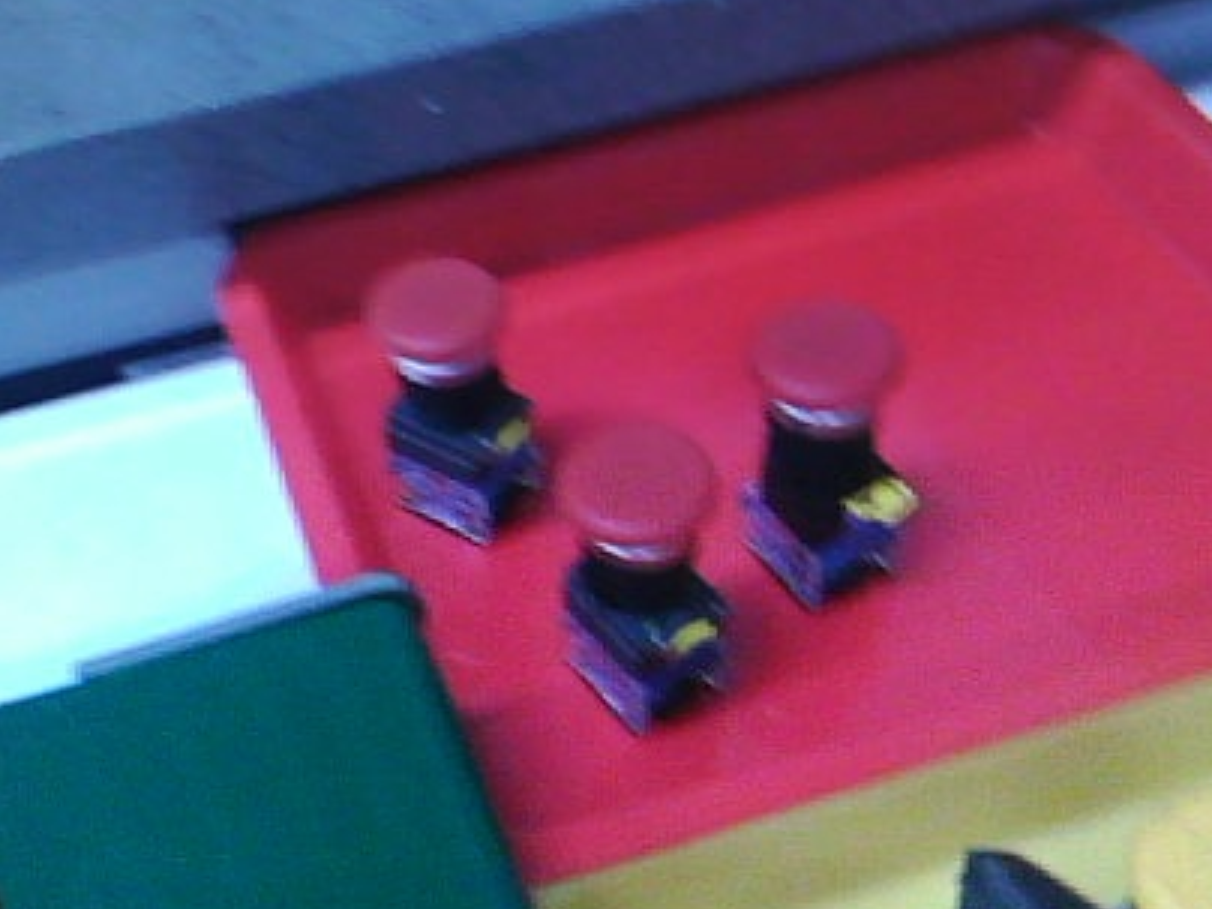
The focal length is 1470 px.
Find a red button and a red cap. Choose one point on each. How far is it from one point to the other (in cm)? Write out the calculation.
Red button: pixel (829, 352), depth ≈ 36.8 cm
Red cap: pixel (637, 481), depth ≈ 34.6 cm
Difference in the image plane ≈ 6.0 cm
Depth difference = 36.8 − 34.6 = 2.2 cm
Total distance = √(difference in the image plane² + depth difference²) = √(6.0² + 2.2²) = 6.4 cm
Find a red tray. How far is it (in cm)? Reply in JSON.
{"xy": [1156, 421], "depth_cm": 45.0}
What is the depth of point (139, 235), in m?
0.447
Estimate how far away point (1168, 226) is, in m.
0.497
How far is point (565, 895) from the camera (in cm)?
33.5
